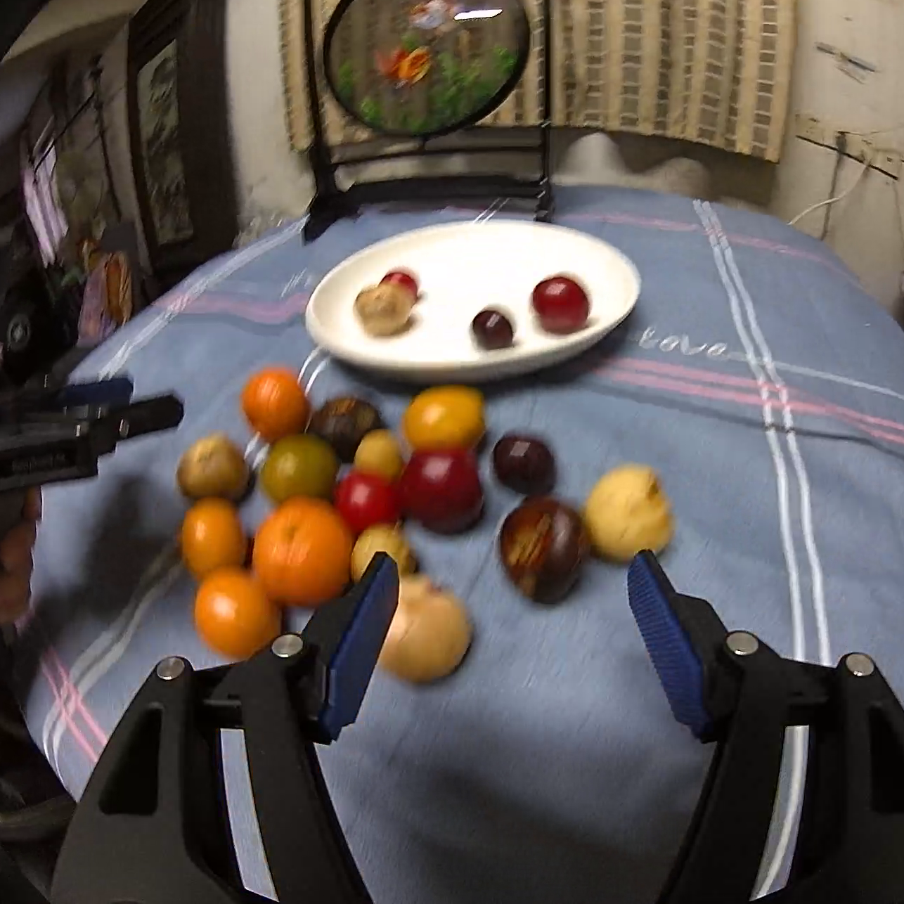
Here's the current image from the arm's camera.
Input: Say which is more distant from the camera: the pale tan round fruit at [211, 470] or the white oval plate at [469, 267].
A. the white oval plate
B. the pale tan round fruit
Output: A.
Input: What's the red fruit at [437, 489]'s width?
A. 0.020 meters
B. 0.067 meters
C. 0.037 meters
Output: C.
